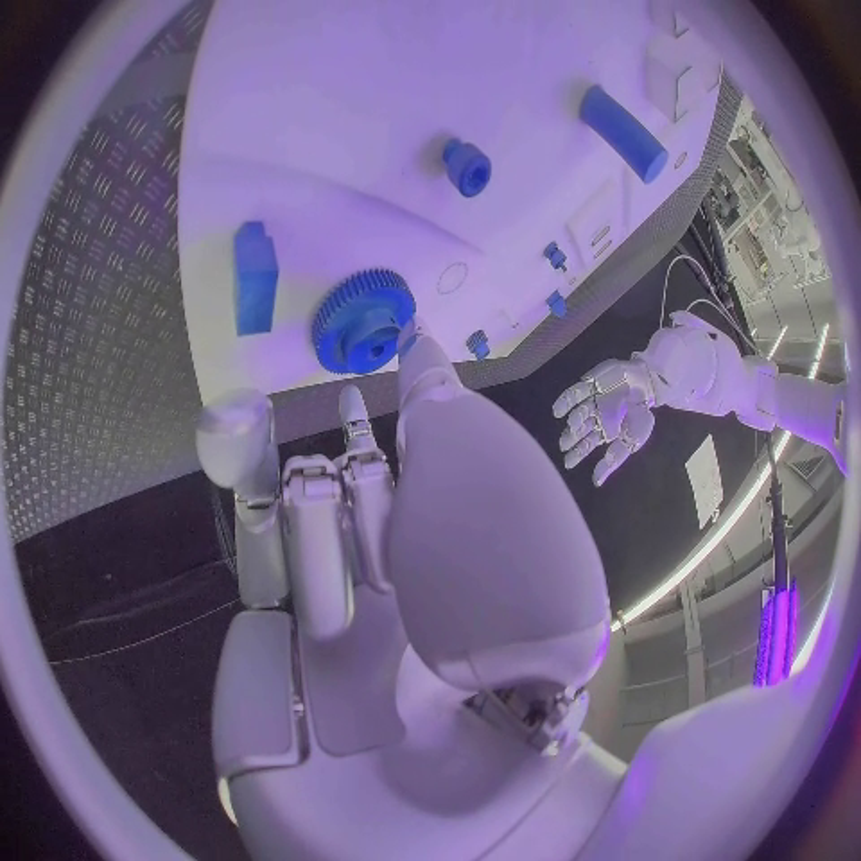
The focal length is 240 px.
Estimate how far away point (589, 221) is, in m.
0.142
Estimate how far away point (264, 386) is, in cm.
13.1
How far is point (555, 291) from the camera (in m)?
0.255
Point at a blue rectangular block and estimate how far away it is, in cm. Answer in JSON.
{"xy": [257, 273], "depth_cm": 5.3}
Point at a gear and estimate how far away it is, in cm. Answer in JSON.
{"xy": [366, 321], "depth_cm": 11.5}
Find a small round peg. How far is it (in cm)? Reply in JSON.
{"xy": [467, 165], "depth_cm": 5.7}
